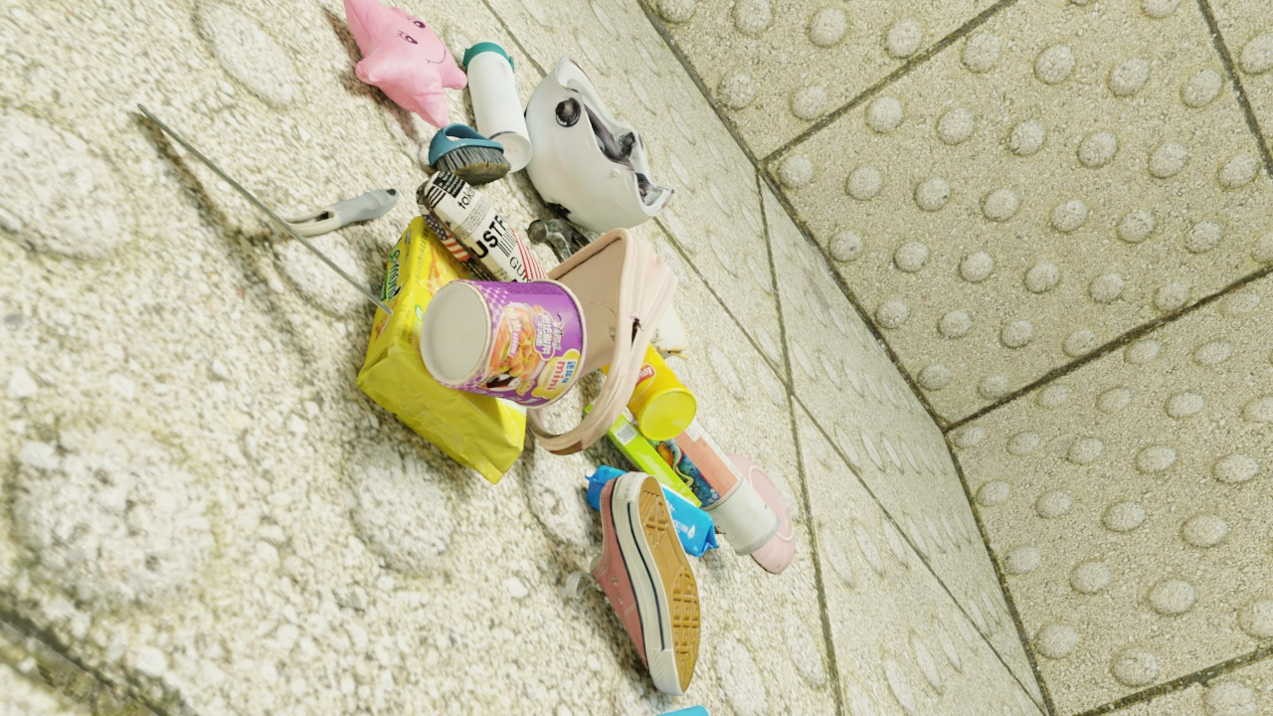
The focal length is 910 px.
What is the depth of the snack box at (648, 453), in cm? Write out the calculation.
Edges: (623, 412), (699, 506)
True span across the line of sight ≈ 14.0 cm
Span in the image = √((699 - 623)² + (506 - 412)²) = 121 px
Depth = focal length × true span / span in the image = 910 × 14.0 / 121 = 105.3 cm
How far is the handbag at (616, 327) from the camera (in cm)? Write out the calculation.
Edges: (634, 233), (542, 446)
True span across the line of sight ≈ 24.0 cm
Span in the image = √((634 - 542)² + (446 - 233)²) = 232 px
Depth = focal length × true span / span in the image = 910 × 24.0 / 232 = 94.1 cm
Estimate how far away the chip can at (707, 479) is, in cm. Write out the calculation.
Edges: (674, 436), (766, 544)
True span across the line of sight ≈ 17.4 cm
Span in the image = √((766 - 674)² + (544 - 436)²) = 142 px
Depth = focal length × true span / span in the image = 910 × 17.4 / 142 = 111.5 cm
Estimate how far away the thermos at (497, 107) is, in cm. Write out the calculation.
Edges: (482, 41), (512, 171)
True span across the line of sight ≈ 18.3 cm
Span in the image = √((512 - 482)² + (171 - 41)²) = 133 px
Depth = focal length × true span / span in the image = 910 × 18.3 / 133 = 125.2 cm
